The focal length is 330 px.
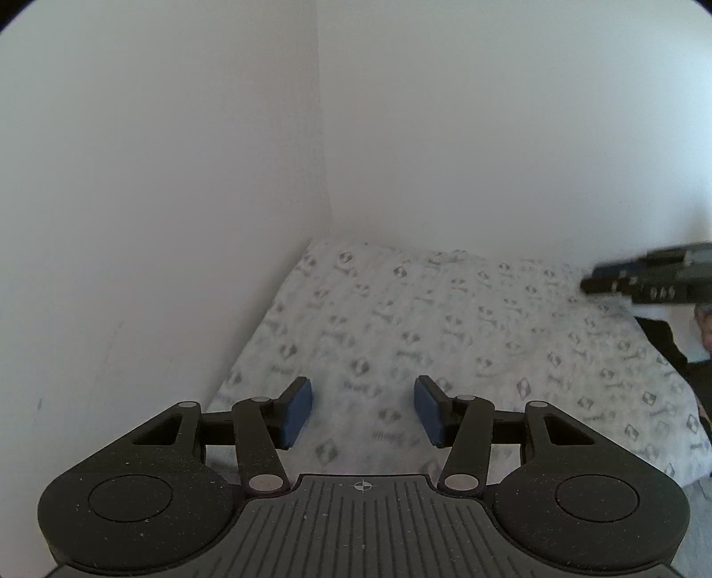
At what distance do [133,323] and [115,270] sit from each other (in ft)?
0.086

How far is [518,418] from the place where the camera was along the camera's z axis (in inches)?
3.66

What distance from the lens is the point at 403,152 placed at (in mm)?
295

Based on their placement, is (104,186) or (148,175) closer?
(104,186)

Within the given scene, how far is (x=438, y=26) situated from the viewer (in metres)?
0.226

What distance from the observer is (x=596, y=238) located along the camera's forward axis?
0.932 ft

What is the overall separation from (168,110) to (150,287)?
9.1cm

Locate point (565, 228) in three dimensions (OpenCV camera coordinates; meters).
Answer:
(0.203, -0.078, 0.290)

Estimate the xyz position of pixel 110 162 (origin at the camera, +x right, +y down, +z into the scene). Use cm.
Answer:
(-10.9, -6.1, 10.2)

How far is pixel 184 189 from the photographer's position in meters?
0.150

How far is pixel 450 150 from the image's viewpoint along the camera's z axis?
0.933 ft

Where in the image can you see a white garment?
(445, 320)

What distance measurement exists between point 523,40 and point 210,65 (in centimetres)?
27.2

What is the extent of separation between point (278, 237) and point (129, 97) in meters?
0.159

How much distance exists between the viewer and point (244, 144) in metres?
0.193

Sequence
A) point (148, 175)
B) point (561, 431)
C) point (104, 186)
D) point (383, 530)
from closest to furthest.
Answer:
point (383, 530)
point (561, 431)
point (104, 186)
point (148, 175)

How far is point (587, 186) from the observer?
265 millimetres

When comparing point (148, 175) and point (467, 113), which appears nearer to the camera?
point (148, 175)
